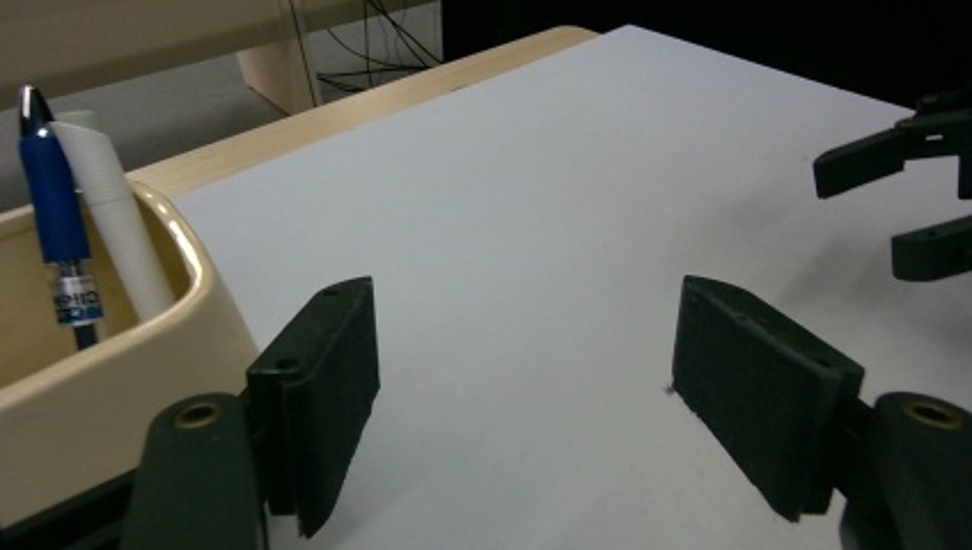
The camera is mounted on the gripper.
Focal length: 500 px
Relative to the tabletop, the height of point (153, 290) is 3.5 in.
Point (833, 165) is 2.9 in above the tabletop.
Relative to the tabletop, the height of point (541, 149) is 0.0 in.
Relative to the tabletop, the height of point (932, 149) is 3.3 in.
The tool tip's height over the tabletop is 4.9 in.
